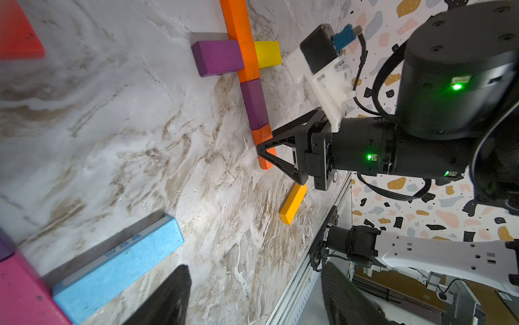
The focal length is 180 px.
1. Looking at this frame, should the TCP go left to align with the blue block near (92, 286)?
Yep.
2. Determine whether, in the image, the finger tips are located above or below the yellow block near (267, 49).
Below.
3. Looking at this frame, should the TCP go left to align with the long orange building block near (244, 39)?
Yep.
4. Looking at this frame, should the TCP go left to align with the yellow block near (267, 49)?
Nope.
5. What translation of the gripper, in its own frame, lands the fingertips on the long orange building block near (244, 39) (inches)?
Left 0.6 in, up 4.7 in, forward 8.1 in.
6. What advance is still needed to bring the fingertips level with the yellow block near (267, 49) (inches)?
About 9.5 in.
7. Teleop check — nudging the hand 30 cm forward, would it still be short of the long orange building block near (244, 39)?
Nope.
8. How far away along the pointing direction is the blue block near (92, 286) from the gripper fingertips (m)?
About 0.018 m.
